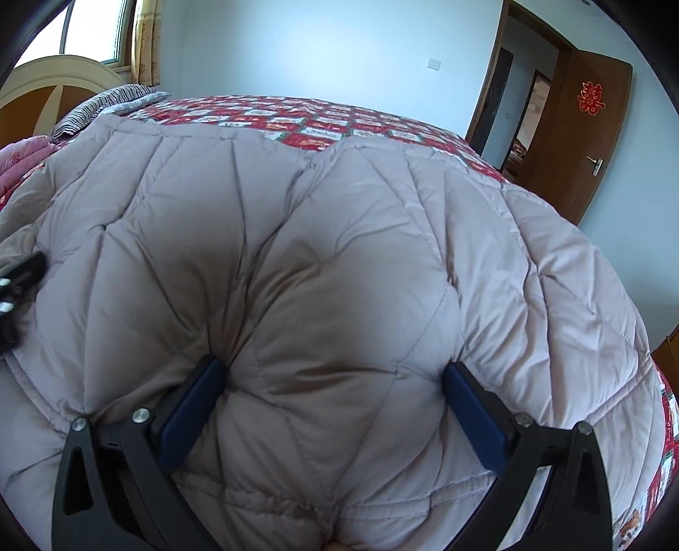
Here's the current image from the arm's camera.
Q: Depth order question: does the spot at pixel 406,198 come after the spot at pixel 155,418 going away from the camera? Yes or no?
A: Yes.
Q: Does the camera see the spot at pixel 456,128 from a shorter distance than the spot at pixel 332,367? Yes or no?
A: No.
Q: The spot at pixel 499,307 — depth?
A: Around 10.3 cm.
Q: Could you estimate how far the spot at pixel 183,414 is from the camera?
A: Around 6.3 cm.
